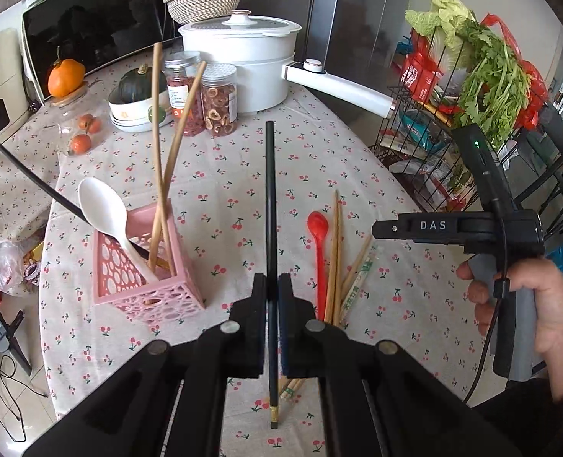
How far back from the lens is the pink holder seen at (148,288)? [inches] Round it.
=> 5 inches
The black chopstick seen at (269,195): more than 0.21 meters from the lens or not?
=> no
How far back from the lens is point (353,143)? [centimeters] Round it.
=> 41 centimeters
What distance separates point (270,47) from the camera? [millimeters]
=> 302 millimeters
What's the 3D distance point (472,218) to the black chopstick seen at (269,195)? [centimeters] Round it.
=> 14 centimeters
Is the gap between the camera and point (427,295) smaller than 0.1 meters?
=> no
